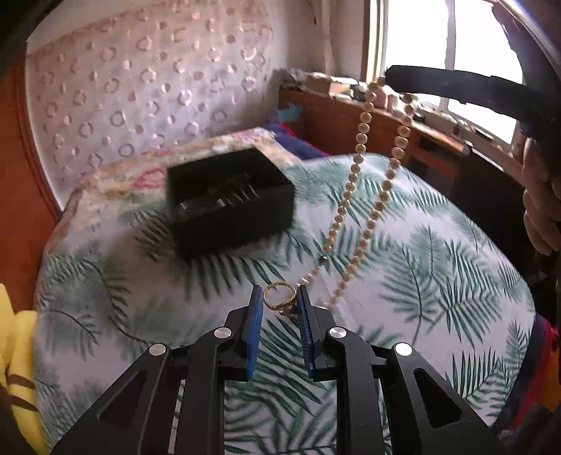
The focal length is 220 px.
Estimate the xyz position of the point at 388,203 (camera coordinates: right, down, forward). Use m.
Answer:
(0.161, -0.052, 0.292)

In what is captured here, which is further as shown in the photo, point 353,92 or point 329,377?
point 353,92

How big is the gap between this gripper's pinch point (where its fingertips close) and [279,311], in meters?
0.051

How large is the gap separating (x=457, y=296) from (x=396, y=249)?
0.320 ft

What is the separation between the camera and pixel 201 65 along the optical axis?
1.341m

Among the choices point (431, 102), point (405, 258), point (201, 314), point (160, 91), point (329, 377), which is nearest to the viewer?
point (329, 377)

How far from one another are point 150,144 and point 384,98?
2016mm

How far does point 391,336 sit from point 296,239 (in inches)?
5.53

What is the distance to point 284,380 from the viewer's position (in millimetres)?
133

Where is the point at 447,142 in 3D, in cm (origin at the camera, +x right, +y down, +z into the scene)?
(94.3, -54.1, 85.2)

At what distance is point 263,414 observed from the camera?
4.47 inches

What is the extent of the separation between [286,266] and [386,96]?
1.673 metres

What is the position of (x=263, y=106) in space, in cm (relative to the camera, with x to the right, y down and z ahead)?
(-17.8, -134.3, 190.5)

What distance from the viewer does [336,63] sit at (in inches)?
60.90

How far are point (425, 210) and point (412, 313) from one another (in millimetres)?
197

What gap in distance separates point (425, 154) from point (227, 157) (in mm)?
1239

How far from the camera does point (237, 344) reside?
7.4cm

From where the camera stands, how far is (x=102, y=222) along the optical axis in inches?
9.94

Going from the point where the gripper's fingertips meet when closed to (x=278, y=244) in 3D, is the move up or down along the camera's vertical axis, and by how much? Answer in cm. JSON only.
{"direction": "up", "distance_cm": 2.8}

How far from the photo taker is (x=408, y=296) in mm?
183

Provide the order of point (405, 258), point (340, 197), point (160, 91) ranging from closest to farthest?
point (405, 258) → point (340, 197) → point (160, 91)

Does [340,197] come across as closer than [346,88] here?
Yes

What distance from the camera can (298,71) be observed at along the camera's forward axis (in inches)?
65.18

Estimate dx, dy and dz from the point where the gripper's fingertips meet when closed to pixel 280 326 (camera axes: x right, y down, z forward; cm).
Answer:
(0.0, 3.7, 3.5)

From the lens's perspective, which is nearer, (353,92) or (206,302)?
(206,302)

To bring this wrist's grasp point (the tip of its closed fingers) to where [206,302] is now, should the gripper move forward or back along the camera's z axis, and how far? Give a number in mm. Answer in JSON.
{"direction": "forward", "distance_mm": 48}

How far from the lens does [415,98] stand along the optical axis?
1096 millimetres
